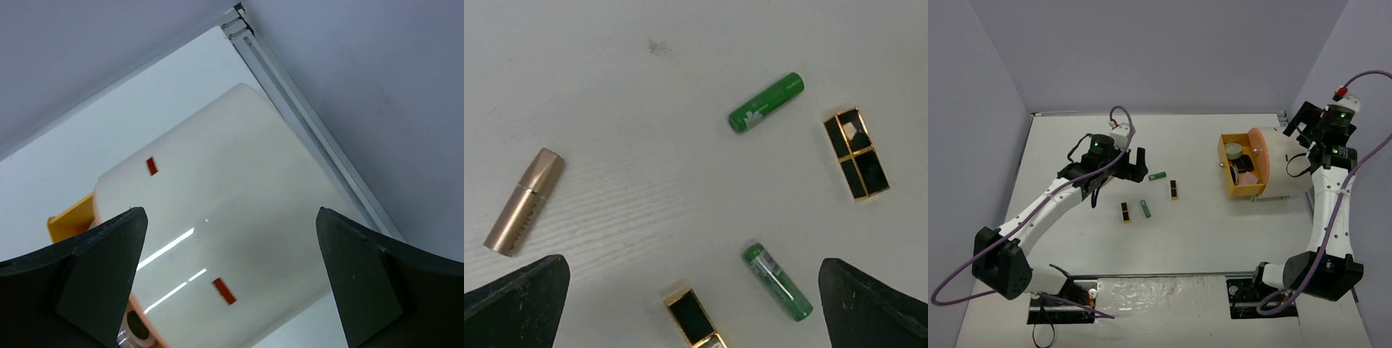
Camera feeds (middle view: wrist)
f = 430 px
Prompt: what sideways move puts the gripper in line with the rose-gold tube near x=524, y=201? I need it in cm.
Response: 12.3 to the left

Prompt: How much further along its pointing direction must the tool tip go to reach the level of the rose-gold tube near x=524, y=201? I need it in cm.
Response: 11.3

